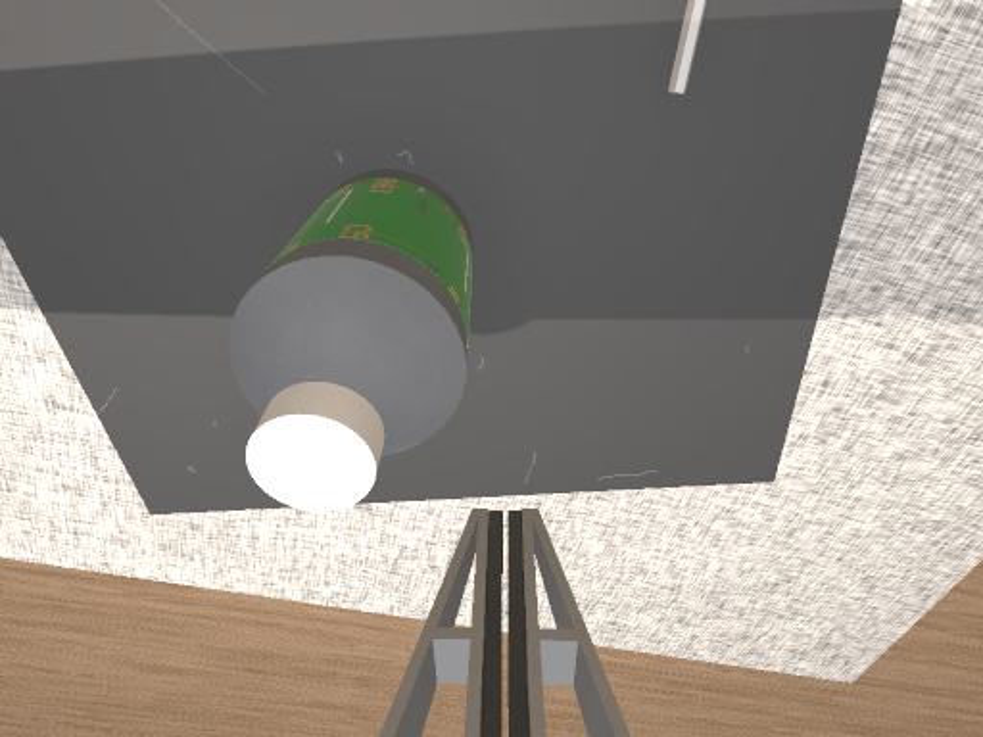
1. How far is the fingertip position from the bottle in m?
It measures 0.071 meters.
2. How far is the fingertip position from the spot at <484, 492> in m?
It measures 0.245 meters.
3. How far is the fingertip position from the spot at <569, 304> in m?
It measures 0.188 meters.
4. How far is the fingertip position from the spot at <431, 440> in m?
It measures 0.223 meters.
